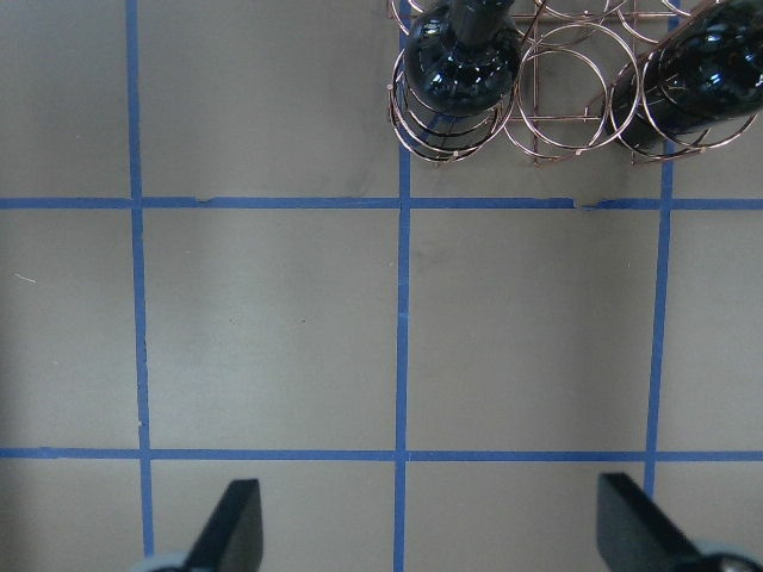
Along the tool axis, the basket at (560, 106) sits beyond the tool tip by thirty-six centimetres.
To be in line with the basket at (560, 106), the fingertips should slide fifteen centimetres to the right.
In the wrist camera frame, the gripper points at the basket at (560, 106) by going up.
